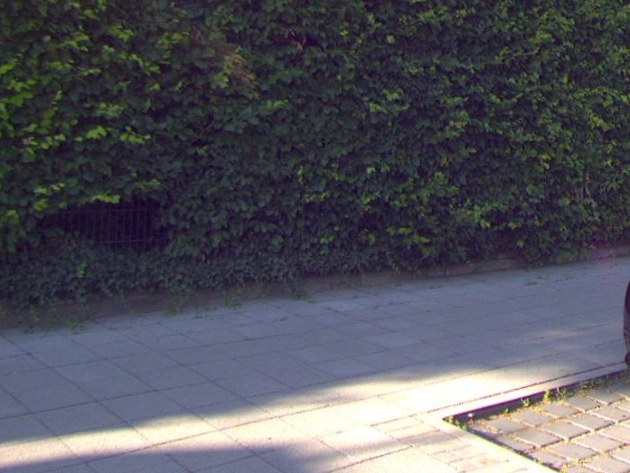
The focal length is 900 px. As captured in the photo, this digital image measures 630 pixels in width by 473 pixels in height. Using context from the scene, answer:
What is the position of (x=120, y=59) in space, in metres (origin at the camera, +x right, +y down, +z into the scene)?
(-1.17, -1.04, 5.51)

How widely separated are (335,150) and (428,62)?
1.09 m

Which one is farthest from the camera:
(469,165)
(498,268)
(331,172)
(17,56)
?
(498,268)

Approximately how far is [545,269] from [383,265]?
175 cm

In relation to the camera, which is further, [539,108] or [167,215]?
[539,108]

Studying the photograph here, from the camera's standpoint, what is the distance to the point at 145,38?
18.8 ft

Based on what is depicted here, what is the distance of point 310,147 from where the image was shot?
655 cm

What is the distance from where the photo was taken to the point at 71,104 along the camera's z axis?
5449 mm

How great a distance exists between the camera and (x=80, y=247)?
231 inches

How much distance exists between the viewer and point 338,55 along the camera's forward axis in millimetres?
6439

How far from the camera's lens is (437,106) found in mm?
7050

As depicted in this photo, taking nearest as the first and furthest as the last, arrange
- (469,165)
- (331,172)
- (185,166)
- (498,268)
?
(185,166) → (331,172) → (469,165) → (498,268)

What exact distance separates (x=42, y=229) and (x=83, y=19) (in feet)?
4.07

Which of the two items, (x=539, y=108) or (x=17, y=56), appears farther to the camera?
(x=539, y=108)

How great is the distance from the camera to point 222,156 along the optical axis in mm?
6221

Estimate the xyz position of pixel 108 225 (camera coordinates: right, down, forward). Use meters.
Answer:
(-1.39, -0.08, 6.31)

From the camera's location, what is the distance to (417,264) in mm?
7524

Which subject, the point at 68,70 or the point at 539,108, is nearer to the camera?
the point at 68,70

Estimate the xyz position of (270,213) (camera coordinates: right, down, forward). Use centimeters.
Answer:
(-31, -16, 665)

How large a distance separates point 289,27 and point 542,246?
3527 mm

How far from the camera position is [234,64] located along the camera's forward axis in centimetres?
615

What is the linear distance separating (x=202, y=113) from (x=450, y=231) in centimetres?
239

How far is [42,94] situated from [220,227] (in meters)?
1.54
